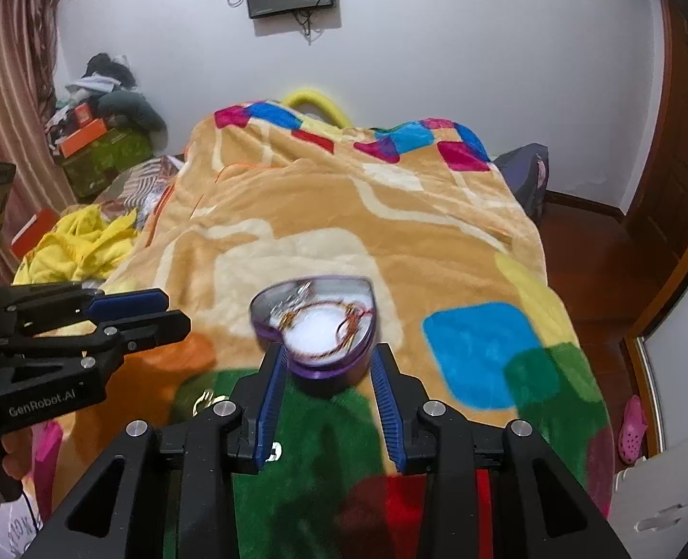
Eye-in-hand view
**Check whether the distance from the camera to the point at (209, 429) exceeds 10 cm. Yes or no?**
no

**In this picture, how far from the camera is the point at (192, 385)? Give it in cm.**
Approximately 20.1 cm.

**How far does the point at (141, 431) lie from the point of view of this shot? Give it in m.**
The camera is 0.058 m from the point at (141, 431).

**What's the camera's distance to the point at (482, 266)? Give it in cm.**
About 28.5 cm from the camera.

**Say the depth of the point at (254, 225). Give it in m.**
Somewhere near 0.344 m.

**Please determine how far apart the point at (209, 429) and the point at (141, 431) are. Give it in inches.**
Just about 0.8 in.

